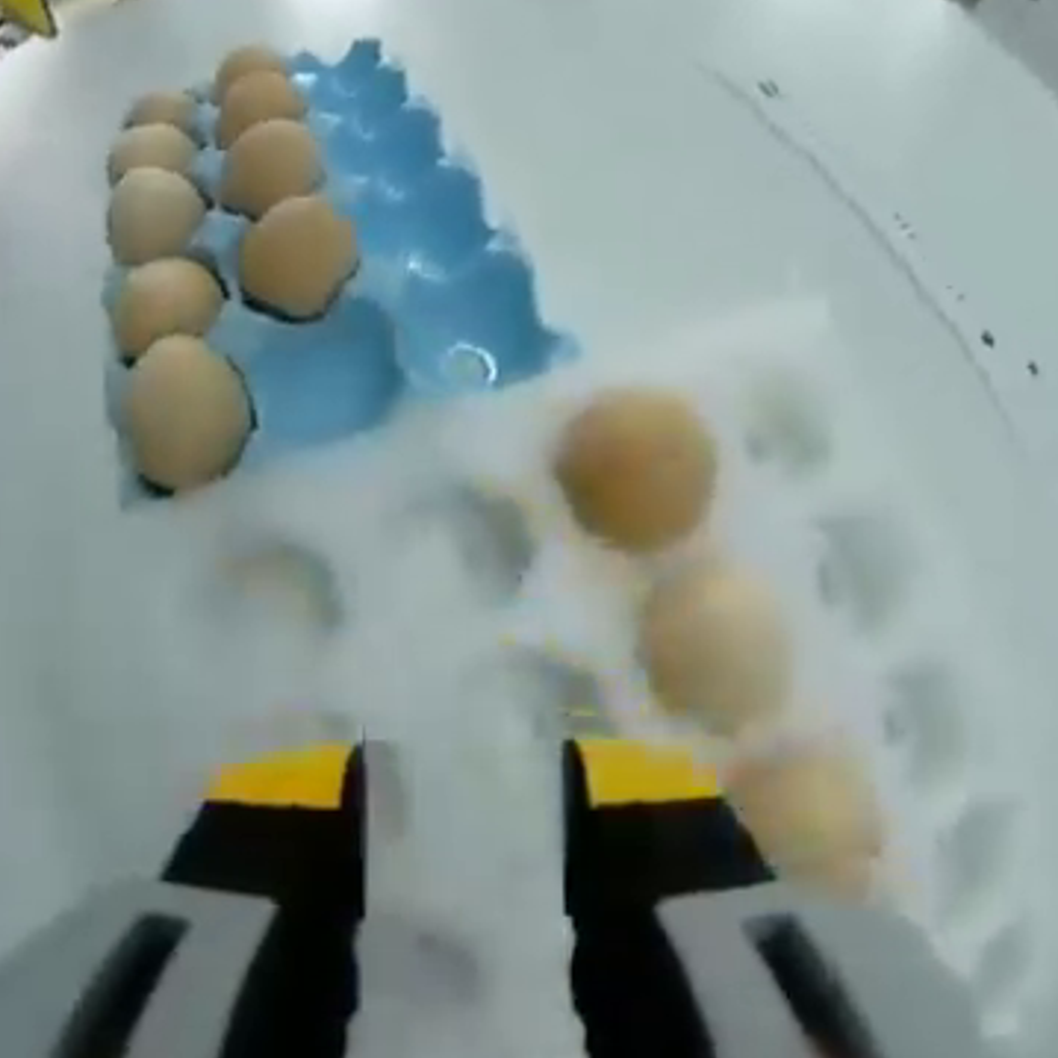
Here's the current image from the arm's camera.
**how far is it the smooth tan egg near (184, 402) to the blue egg tray near (434, 322)
A: 2.1 in
B: 3.1 in**
B

**How about the brown egg near (638, 461), does it exceed 3.7 in across?
A: No
B: Yes**
A

**Out of the smooth tan egg near (184, 402) and the blue egg tray, which one is the farther away?
A: the smooth tan egg
B: the blue egg tray**
B

**I want to know how far the brown egg near (638, 461) is from the camera.
A: 8.2 in
B: 5.6 in
C: 3.8 in
D: 12.1 in**
B

